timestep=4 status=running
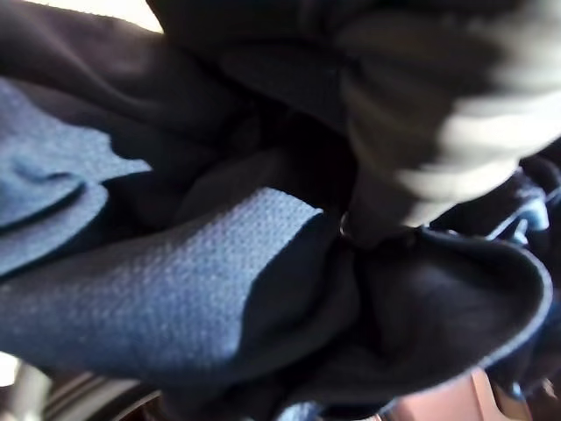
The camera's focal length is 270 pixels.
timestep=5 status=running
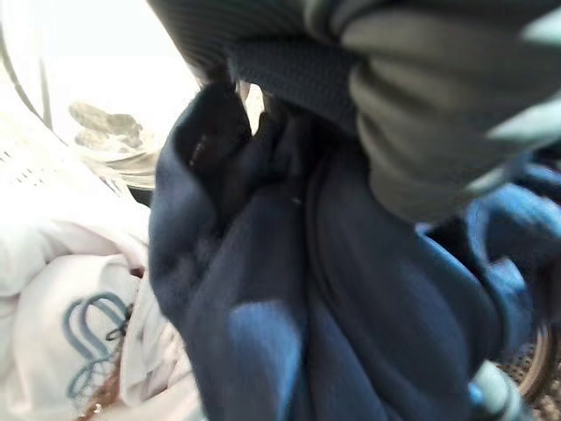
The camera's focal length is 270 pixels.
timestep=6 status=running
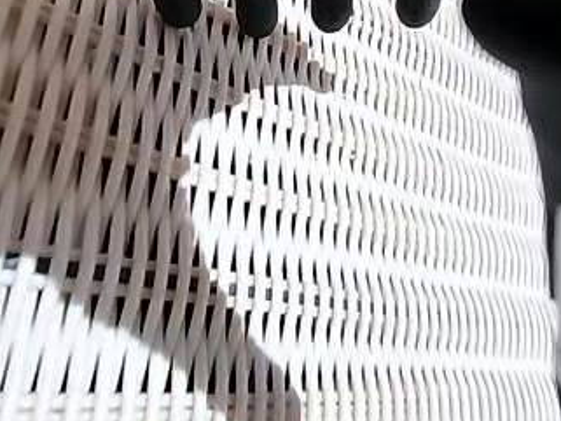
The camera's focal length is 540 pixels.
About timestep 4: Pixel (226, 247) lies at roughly 68 millimeters from the camera.
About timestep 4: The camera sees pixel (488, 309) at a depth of 65 millimeters.
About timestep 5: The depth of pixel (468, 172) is 55 millimeters.
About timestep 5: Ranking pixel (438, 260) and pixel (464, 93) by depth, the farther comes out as pixel (438, 260).
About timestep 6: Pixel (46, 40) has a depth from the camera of 114 millimeters.
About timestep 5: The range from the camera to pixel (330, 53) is 65 millimeters.
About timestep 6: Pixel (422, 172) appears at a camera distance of 193 millimeters.
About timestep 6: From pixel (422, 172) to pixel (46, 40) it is 129 millimeters.
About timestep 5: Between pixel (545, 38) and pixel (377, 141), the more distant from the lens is pixel (377, 141).
